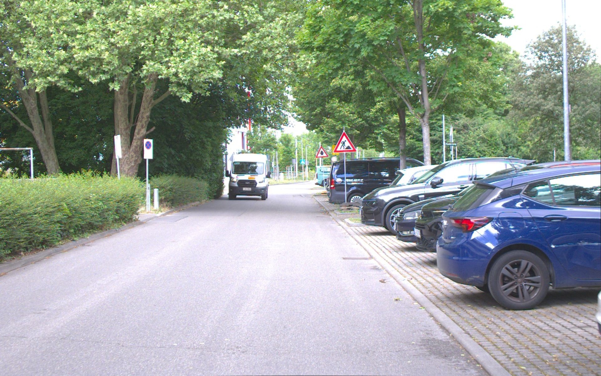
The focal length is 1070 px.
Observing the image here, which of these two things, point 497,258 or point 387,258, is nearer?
point 497,258

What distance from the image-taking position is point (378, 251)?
20262 millimetres

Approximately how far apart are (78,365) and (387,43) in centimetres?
2021

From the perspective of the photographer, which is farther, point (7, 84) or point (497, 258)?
point (7, 84)

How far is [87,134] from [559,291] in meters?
39.0

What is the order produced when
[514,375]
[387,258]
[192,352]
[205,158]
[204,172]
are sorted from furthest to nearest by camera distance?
[204,172]
[205,158]
[387,258]
[192,352]
[514,375]

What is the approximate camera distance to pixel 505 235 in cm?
1112

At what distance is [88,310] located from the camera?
39.3 feet

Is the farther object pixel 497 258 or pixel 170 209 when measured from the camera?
pixel 170 209

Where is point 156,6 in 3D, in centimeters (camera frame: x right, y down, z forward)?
(-498, -619, 3763)

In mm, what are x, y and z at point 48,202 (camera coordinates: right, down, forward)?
(-4191, 311, 17979)

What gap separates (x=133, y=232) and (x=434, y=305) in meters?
15.6

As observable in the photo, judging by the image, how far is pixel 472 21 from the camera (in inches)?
1091

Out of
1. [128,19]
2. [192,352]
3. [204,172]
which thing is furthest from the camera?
[204,172]

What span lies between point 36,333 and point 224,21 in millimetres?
27619

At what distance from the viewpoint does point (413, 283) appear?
14.5 m

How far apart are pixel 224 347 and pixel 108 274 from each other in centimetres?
688

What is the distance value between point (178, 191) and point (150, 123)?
487 cm

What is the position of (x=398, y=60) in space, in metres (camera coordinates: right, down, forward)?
(3.22, -3.96, 34.49)

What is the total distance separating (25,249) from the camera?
17059mm

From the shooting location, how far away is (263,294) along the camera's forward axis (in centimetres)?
1356

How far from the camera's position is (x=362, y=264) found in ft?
59.1

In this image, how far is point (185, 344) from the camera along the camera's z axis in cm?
962
